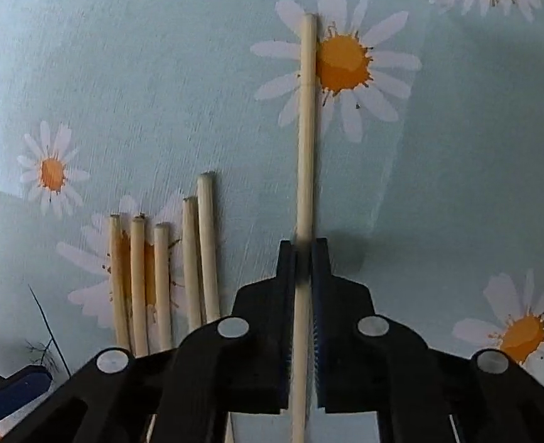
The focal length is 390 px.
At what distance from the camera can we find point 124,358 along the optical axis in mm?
72

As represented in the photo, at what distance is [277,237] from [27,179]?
107 mm

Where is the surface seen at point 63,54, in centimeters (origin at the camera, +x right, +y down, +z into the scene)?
(-8.5, -6.2, 12.7)

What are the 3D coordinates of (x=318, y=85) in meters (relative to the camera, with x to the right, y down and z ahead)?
(0.015, -0.045, 0.122)

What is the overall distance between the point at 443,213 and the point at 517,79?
2.29 inches

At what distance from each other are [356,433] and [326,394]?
10.1 cm

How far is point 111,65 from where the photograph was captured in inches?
4.97

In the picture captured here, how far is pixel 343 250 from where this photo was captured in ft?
0.435

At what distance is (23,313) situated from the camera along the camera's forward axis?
153mm

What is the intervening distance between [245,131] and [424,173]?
0.063m

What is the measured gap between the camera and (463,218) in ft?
0.416

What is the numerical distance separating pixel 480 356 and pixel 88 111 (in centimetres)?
14.6

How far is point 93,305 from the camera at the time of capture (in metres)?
0.147

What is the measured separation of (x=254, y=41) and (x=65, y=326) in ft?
0.468

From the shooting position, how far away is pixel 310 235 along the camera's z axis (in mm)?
130

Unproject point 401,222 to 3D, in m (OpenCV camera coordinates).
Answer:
(0.045, 0.001, 0.129)

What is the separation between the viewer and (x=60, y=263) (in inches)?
5.69

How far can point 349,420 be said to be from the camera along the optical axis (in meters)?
0.148
